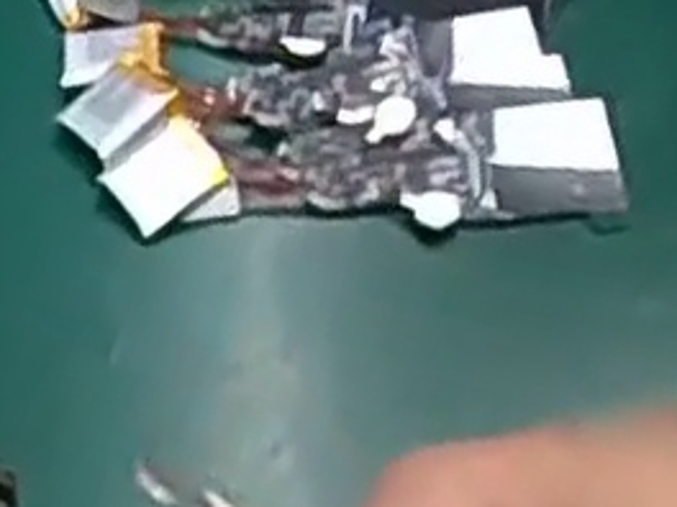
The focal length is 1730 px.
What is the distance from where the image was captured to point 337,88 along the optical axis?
0.405 meters

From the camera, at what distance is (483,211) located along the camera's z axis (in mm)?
390

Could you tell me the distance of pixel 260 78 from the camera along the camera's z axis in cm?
41.0

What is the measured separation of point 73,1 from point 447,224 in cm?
11.4

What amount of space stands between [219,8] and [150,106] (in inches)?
1.70

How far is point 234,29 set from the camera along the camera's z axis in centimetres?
42.2

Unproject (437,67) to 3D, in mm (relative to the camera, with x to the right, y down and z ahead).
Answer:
(23, -43, 409)

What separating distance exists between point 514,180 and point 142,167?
83mm

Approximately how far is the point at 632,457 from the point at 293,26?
0.642 feet

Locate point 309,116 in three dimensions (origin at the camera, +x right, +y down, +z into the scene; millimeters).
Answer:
(-7, -32, 404)

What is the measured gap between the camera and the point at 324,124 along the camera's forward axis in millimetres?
402

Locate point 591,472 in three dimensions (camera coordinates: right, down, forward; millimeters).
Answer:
(35, 30, 247)

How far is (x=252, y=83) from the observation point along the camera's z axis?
1.345 feet

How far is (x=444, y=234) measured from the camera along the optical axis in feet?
1.277

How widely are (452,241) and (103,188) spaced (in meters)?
0.079

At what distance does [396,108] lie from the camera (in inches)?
15.71

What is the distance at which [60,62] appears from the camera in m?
0.420

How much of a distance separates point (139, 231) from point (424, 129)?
0.226 feet
